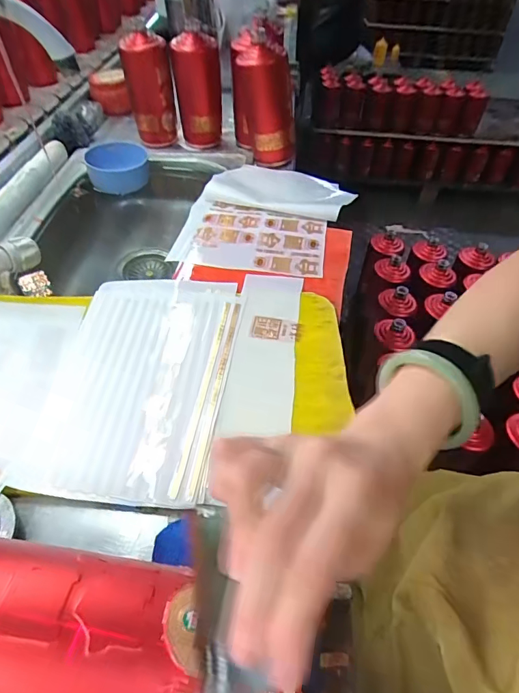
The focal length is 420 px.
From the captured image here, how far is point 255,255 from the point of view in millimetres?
570

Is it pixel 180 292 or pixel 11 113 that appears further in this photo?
pixel 11 113

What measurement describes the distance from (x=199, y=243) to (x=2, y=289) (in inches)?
10.18

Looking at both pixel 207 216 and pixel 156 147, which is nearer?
pixel 207 216

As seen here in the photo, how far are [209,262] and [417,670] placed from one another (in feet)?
1.541

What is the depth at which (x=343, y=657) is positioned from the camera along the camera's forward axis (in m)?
0.266

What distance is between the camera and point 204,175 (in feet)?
2.684

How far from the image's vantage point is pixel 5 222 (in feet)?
2.075

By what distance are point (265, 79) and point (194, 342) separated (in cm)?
48.4

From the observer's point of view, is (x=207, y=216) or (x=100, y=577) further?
(x=207, y=216)

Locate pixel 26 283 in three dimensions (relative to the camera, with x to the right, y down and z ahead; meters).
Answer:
(-0.320, -0.087, 0.571)

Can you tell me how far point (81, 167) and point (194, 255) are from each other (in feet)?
1.187

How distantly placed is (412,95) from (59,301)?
217.0 centimetres

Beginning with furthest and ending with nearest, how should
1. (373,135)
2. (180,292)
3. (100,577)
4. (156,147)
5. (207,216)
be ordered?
(373,135)
(156,147)
(207,216)
(180,292)
(100,577)

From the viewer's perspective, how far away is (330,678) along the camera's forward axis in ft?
0.847

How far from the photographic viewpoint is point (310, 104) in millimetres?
2058

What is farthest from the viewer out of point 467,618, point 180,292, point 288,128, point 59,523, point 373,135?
point 373,135

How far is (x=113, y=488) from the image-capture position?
350mm

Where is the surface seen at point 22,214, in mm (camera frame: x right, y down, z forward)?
(-372, -206, 651)

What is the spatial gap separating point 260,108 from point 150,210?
0.867 ft

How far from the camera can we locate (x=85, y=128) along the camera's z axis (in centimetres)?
83.5

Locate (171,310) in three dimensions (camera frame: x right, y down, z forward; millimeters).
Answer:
(-106, -43, 496)

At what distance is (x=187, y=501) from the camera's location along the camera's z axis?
33.5 cm
